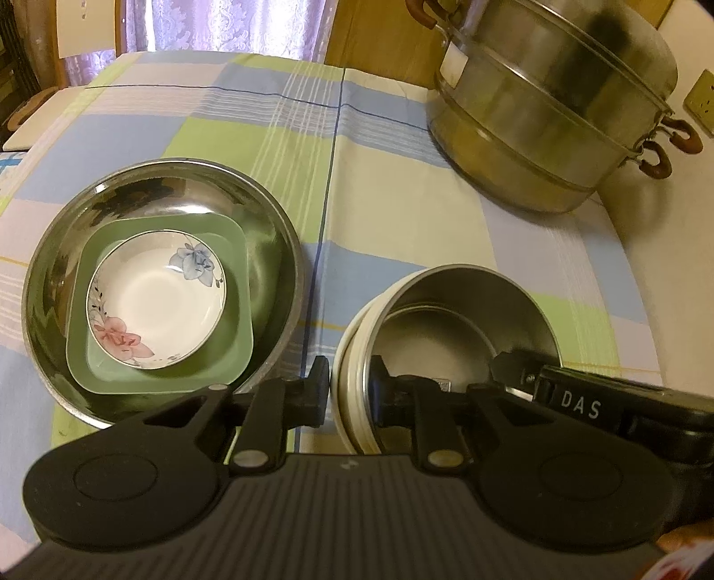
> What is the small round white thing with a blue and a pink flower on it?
A floral bowl
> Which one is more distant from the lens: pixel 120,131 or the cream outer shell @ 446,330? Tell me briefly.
That's pixel 120,131.
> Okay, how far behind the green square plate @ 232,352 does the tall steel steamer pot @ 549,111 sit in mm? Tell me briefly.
Around 32 mm deeper.
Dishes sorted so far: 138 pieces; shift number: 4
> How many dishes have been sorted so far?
So far, 138 pieces have been sorted.
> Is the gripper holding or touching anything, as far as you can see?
Its fingers are by a round metal container, but contact isn't clear
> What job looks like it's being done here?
It looks like kitchenware is being stacked or sorted on a table.
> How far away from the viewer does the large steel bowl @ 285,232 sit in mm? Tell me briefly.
I'd say 231 mm.
